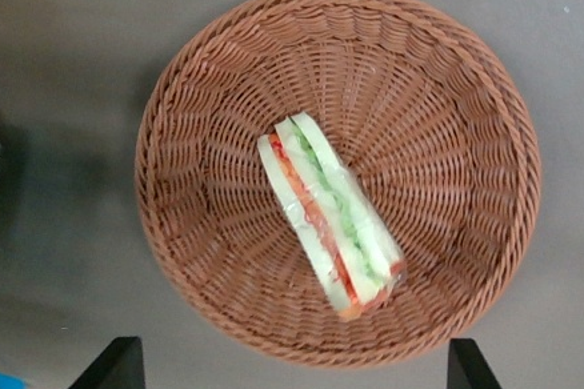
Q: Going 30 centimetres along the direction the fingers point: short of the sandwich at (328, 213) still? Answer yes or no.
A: no
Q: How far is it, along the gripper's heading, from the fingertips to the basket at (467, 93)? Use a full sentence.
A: Measured along the approach axis, the fingertips are short of the basket at (467, 93) by 22.3 centimetres.
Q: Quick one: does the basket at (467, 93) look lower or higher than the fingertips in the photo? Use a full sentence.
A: The basket at (467, 93) is higher in the photo.
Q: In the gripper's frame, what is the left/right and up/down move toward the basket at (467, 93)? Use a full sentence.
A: It's 10.6 centimetres right and 7.8 centimetres up in the gripper's frame.
